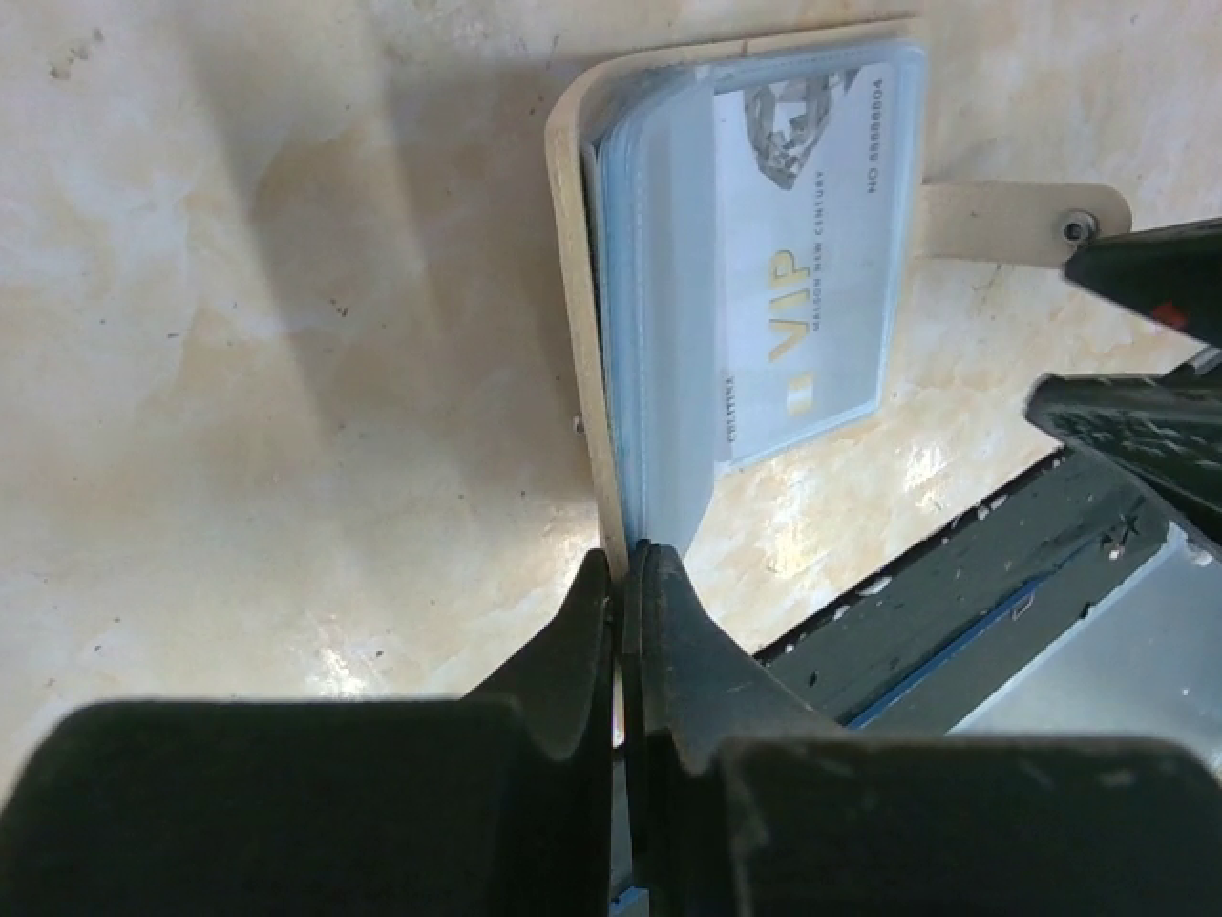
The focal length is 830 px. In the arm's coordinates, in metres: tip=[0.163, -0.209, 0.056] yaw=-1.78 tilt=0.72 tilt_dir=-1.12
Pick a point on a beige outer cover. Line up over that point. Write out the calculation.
Beige outer cover: at (984, 220)
Where the gripper would land: (518, 470)
Gap right in the picture ≈ 0.129 m
Gap up in the picture ≈ 0.045 m
Picture right, in the arm's axes = (cos(yaw), sin(yaw)) = (cos(-1.78), sin(-1.78)) = (-0.208, -0.978)
Picture up, in the arm's axes = (-sin(yaw), cos(yaw)) = (0.978, -0.208)
Move = gap right × picture right + gap up × picture up = 0.129 × (-0.208, -0.978) + 0.045 × (0.978, -0.208) = (0.017, -0.136) m
Target = tip + move = (0.163, -0.209) + (0.017, -0.136) = (0.180, -0.345) m
Length of the move = √(0.017² + (-0.136)²) = 0.137 m
Lined up before moving (within 0.02 m)? 0.137 ≥ 0.02, so no
